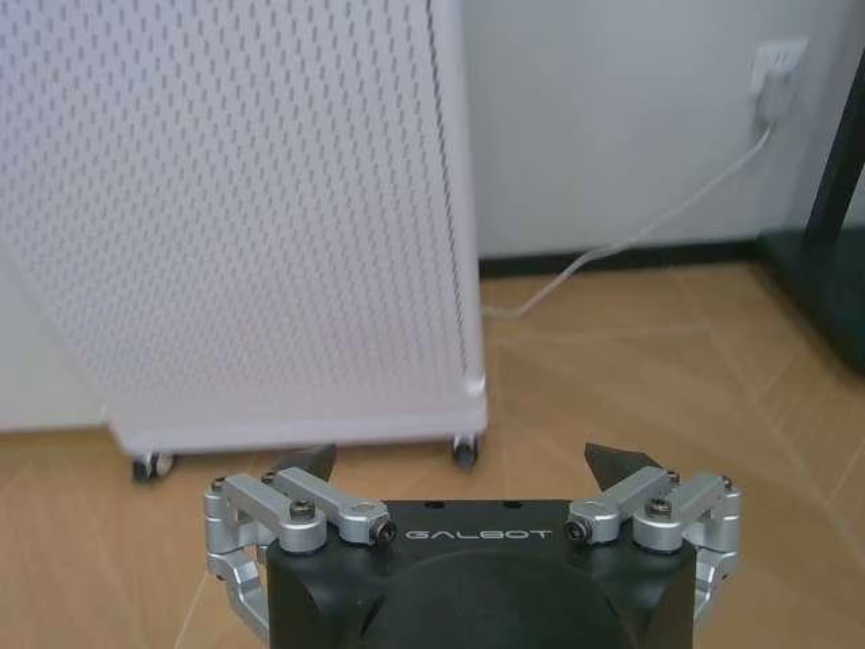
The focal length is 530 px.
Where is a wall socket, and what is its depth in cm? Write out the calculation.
Position in the image: (779, 57)
Edge pixels: (764, 41), (784, 74)
Span in the image = sqrt((784 - 764)**2 + (74 - 41)**2) = 39 px
Real span ~ 6.7 cm
Depth = focal length * real span / span in the image = 530 * 6.7 / 39 = 91.1 cm
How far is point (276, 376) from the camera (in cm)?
70.5
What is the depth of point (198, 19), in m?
0.470
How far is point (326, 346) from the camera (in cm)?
67.5
